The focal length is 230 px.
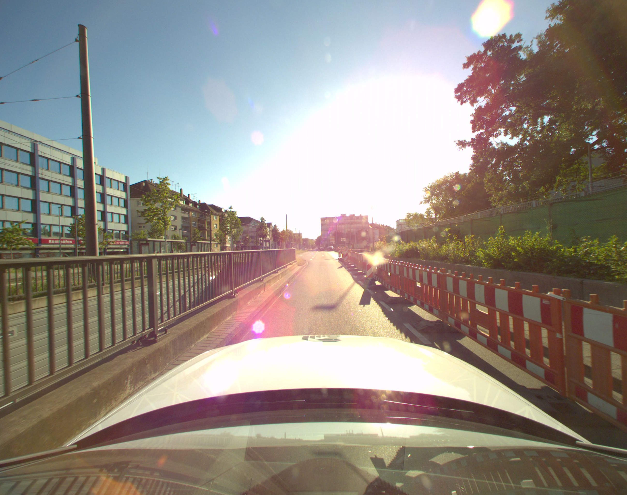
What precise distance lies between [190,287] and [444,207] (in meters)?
71.6

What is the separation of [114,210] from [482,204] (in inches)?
2740

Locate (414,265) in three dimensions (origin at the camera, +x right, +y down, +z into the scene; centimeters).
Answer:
(531, 101, 1283)

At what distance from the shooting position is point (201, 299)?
3990mm

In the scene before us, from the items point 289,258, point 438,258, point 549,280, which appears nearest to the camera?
point 549,280

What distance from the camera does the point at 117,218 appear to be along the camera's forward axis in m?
49.0

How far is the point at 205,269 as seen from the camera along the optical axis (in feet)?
13.5

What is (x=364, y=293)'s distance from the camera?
25.4 feet

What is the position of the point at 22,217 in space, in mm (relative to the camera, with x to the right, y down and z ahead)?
(-40206, -3863, 31959)

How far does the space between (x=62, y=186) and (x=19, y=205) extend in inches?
257

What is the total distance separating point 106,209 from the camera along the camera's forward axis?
146 ft

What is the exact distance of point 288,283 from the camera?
31.6ft

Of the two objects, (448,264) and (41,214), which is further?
(41,214)

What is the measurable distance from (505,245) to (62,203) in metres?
55.2

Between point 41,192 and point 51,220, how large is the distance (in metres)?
4.04

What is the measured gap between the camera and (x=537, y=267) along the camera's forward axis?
5808 mm

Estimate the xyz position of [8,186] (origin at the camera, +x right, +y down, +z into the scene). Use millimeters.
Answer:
(-40446, -7695, 30631)

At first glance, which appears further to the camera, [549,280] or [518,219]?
[518,219]

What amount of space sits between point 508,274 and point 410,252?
777 centimetres

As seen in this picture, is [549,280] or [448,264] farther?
[448,264]

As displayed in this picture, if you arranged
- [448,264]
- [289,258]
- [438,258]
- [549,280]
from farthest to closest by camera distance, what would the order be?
[289,258]
[438,258]
[448,264]
[549,280]

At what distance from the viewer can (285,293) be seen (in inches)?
309

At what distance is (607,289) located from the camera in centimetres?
418
